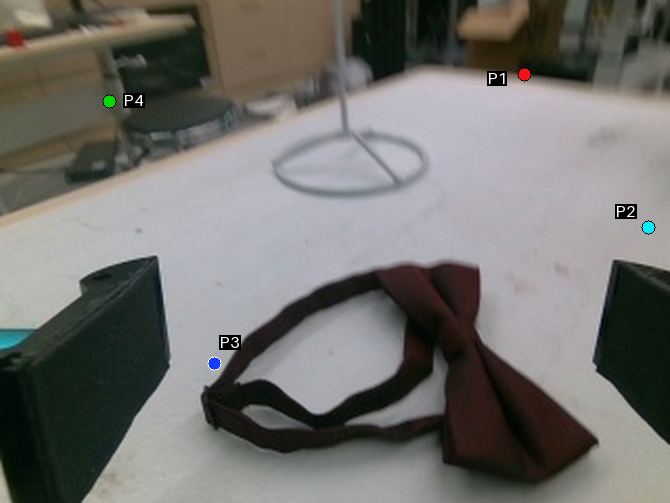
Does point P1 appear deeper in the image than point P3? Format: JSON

{"value": true}

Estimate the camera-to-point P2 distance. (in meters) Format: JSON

{"value_m": 0.299}

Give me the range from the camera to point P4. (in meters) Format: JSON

{"value_m": 1.812}

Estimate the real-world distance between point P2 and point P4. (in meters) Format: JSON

{"value_m": 1.964}

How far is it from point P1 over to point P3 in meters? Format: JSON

{"value_m": 2.258}

